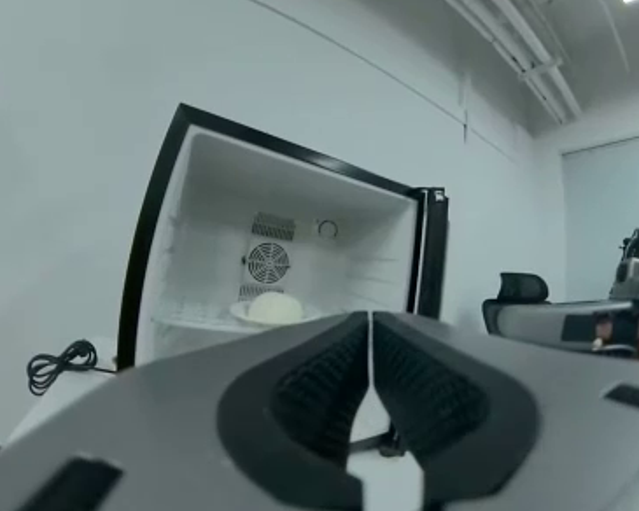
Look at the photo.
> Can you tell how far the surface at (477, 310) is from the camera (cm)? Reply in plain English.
The camera is separated from the surface at (477, 310) by 162 cm.
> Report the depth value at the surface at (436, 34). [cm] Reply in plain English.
The distance from the camera to the surface at (436, 34) is 135 cm.
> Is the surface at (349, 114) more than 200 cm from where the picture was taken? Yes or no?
No.
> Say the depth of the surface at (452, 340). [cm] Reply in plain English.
The surface at (452, 340) has a depth from the camera of 8 cm.
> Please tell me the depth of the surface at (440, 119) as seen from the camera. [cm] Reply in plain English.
The camera sees the surface at (440, 119) at a depth of 140 cm.
